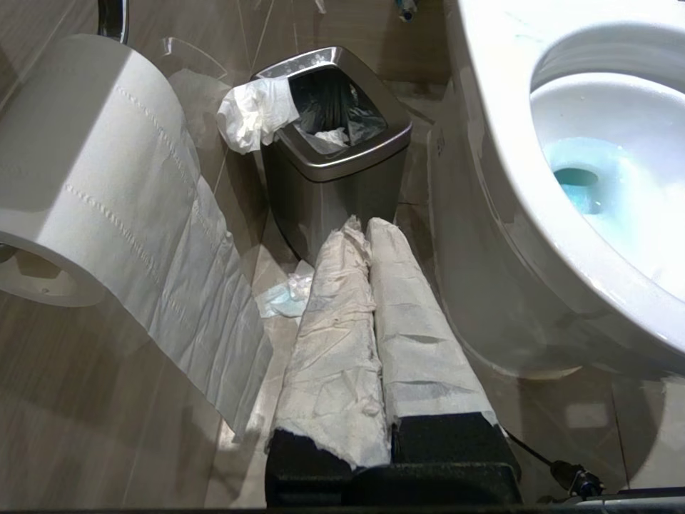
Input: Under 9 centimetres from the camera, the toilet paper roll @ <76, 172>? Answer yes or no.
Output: No
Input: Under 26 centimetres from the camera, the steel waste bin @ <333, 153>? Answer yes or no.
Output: No
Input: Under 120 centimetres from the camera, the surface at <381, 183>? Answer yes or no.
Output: Yes
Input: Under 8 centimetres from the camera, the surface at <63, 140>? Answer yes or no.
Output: No
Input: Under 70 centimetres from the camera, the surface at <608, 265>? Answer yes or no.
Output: Yes
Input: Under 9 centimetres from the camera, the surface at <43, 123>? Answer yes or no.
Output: No
